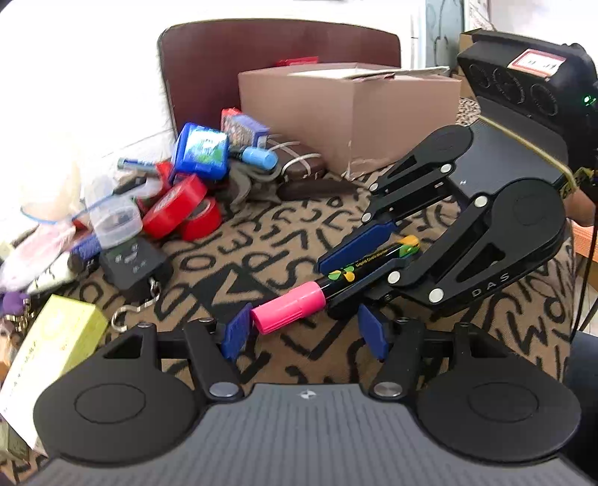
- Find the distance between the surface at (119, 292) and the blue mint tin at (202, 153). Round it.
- ~14 centimeters
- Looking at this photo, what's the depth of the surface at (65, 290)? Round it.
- ~17 centimeters
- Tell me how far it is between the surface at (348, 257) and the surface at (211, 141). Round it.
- ~17 centimeters
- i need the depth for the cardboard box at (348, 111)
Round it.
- ~25 centimeters
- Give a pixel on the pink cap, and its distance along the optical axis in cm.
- (287, 308), 15 centimeters
